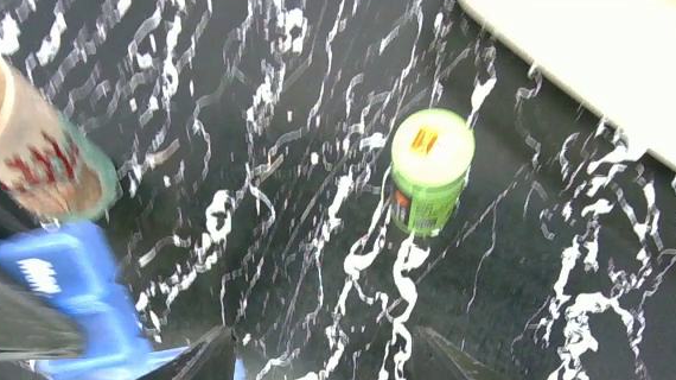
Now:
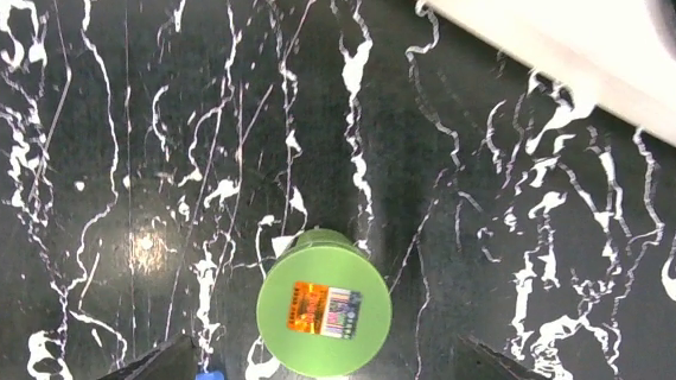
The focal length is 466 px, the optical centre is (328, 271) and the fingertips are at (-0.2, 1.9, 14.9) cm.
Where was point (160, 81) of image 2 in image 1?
[360, 71]
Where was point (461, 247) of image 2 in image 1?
[526, 219]
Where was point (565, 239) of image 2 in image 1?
[607, 236]
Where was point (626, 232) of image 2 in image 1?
[659, 245]
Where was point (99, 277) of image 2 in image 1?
[277, 172]
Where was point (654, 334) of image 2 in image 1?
[674, 331]
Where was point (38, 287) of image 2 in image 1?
[237, 164]
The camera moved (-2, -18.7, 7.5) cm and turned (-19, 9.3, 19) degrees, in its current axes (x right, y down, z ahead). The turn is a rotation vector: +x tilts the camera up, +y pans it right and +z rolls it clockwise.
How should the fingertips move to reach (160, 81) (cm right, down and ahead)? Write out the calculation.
In image 1: (360, 71)
Lens distortion: small
Without the rotation = (360, 71) rotated by (19, -9.3, -19) degrees = (169, -140)
Shift in y = -140 - 81 = -221 px
Pixels from centre = -140 - 271 = -411 px
Depth = (focal length × move down - pixels from centre × move ahead) / shift = (466 × (-18.7) - (-411) × 7.5) / (-221) = (-8714.2 - (-3082.5)) / (-221) = -5631.7 / (-221) = 25.5 cm
Right of the camera = (x - centre x) × depth / focal length = (160 - 328) × 25.5 / 466 = -9.2 cm
Down from the camera = (y - centre y) × depth / focal length = (81 - 271) × 25.5 / 466 = -10.4 cm
Offset = (right, down, depth) - fingertips = (-9.2, -10.4, 25.5) - (-0.2, 1.9, 14.9) = (-9.0, -12.3, 10.6) cm
Would closing now pinch that exact spot? no
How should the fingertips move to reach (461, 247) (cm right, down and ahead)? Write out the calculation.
In image 1: (526, 219)
Lens distortion: small
Without the rotation = (526, 219) rotated by (19, -9.3, -19) degrees = (405, 4)
Shift in y = 4 - 247 = -243 px
Pixels from centre = 4 - 271 = -267 px
Depth = (focal length × move down - pixels from centre × move ahead) / shift = (466 × (-18.7) - (-267) × 7.5) / (-243) = (-8714.2 - (-2002.5)) / (-243) = -6711.7 / (-243) = 27.6 cm
Right of the camera = (x - centre x) × depth / focal length = (461 - 328) × 27.6 / 466 = 7.9 cm
Down from the camera = (y - centre y) × depth / focal length = (247 - 271) × 27.6 / 466 = -1.4 cm
Offset = (right, down, depth) - fingertips = (7.9, -1.4, 27.6) - (-0.2, 1.9, 14.9) = (8.1, -3.3, 12.7) cm
Would closing now pinch that exact spot? no
